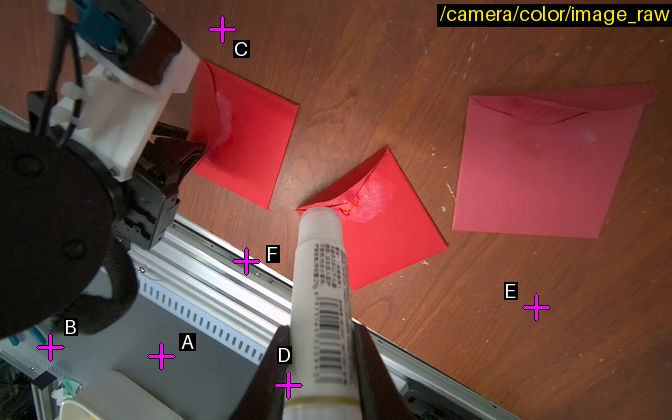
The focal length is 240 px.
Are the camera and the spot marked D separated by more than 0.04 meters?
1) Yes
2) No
1) Yes
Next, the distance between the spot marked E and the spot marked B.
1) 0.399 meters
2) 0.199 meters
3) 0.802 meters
3) 0.802 meters
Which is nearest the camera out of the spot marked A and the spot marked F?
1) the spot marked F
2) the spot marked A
1) the spot marked F
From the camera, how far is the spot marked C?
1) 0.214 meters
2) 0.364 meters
1) 0.214 meters
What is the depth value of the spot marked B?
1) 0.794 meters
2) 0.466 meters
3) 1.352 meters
2) 0.466 meters
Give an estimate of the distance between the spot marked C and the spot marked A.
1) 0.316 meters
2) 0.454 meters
2) 0.454 meters
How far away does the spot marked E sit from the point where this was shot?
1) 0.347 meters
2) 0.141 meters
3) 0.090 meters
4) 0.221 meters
4) 0.221 meters
